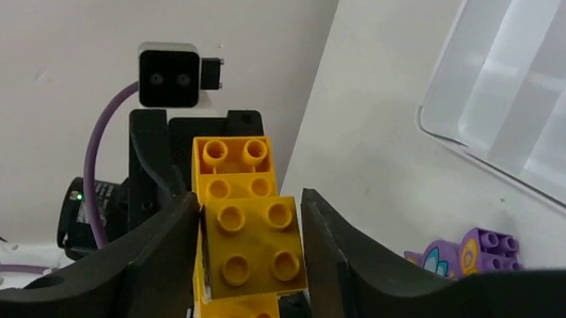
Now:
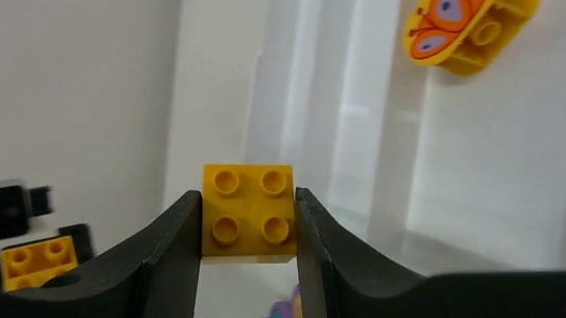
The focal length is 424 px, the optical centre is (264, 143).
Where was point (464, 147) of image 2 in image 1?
out of view
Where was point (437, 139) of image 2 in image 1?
out of view
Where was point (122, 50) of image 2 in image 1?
out of view
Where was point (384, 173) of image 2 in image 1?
out of view
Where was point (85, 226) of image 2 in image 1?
[259, 115]
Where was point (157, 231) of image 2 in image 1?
on the gripper
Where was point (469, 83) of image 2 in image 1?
out of view
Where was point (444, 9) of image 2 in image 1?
out of view
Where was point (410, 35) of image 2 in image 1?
out of view
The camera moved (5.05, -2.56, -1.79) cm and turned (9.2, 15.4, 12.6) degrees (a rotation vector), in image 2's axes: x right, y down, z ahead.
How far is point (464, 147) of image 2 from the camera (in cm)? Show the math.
Match in image 1: out of view, so can't triangulate
Depth by eye ≈ 22.8 cm
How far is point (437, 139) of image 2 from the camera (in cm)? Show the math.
Match in image 1: out of view, so can't triangulate
Depth by eye ≈ 24.4 cm
